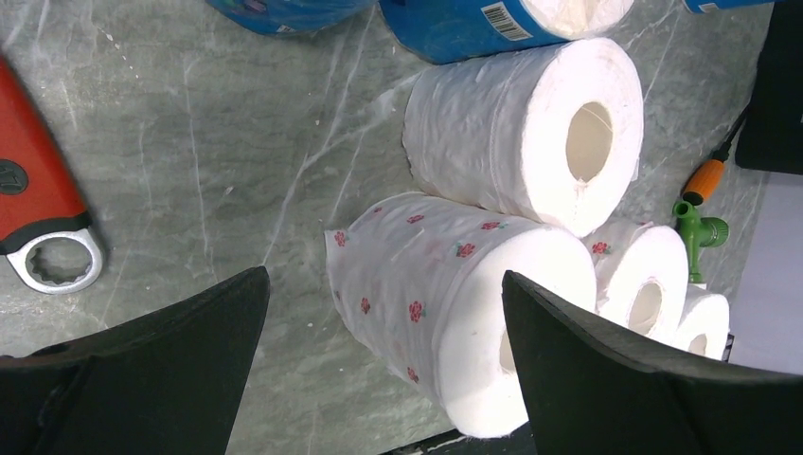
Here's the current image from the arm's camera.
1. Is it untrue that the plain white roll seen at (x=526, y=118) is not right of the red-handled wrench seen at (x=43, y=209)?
yes
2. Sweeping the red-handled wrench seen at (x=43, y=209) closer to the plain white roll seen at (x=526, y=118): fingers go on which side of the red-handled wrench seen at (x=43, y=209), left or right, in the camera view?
left
